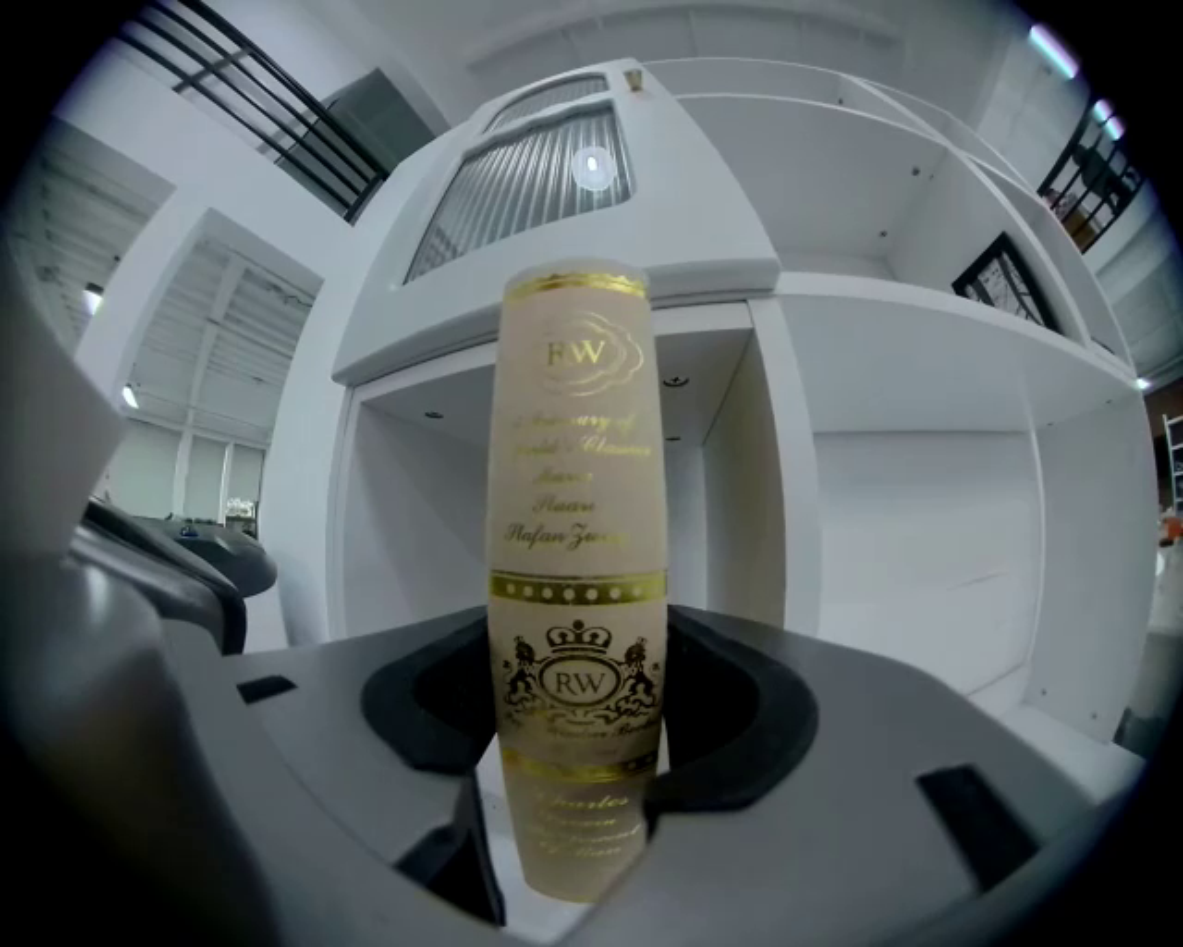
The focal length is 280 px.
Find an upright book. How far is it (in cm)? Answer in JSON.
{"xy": [577, 483], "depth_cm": 6.3}
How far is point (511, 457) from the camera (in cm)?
6.6
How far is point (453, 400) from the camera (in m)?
0.184
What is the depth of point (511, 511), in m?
0.065
